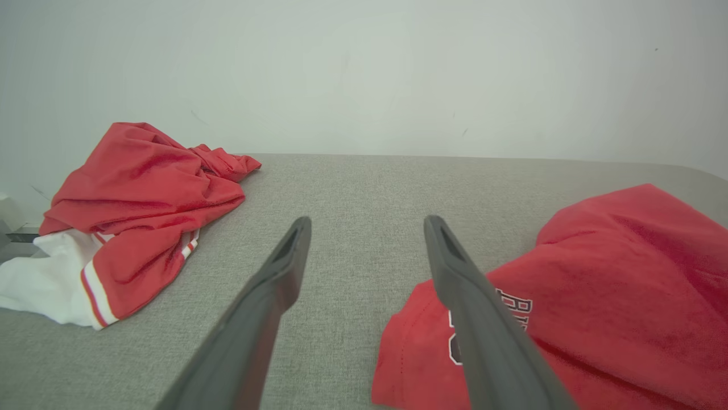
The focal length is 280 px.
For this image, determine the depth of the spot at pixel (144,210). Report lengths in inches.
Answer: Around 9.6 in.
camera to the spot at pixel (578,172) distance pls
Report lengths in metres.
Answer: The spot at pixel (578,172) sits about 0.418 m away.
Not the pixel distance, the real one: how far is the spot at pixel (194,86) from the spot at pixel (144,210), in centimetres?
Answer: Around 43.2 cm.
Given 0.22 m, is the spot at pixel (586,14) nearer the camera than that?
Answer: no
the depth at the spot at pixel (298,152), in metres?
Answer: Roughly 0.633 m from the viewpoint.
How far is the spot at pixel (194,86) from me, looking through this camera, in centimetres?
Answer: Estimated at 55.2 cm.
